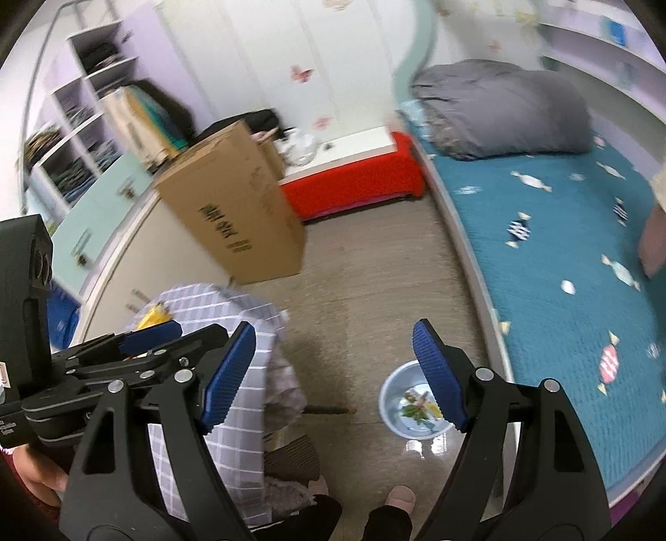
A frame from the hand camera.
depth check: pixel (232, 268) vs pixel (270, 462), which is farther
pixel (232, 268)

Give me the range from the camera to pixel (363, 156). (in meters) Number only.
1.3

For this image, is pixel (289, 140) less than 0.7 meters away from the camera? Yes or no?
no

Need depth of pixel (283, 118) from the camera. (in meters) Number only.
1.4

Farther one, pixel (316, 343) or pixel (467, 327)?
pixel (316, 343)

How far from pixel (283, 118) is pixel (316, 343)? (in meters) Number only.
1.3

